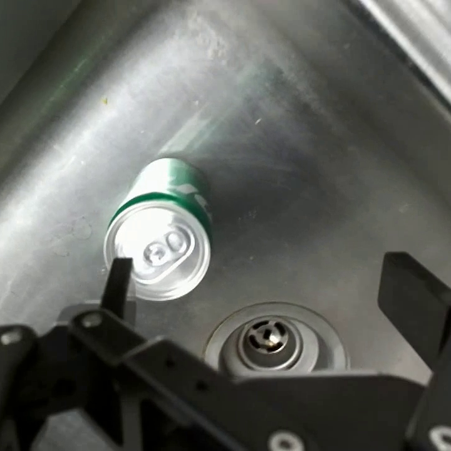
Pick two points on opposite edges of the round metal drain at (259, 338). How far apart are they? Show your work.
Actual size: about 10.3 cm
Edge pixels: (208, 340), (339, 337)
Apparent size = sqrt((339 - 208)^2 + (340 - 337)^2) = 131 px
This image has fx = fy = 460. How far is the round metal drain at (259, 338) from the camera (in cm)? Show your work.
Depth = focal length * actual size / apparent size = 460 * 10.3 / 131 = 36.2 cm
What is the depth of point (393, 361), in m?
0.366
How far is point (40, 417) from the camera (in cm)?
11.4
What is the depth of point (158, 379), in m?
0.088
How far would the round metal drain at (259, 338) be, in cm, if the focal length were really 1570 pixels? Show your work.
Depth = focal length * actual size / apparent size = 1570 * 10.3 / 131 = 123.4 cm
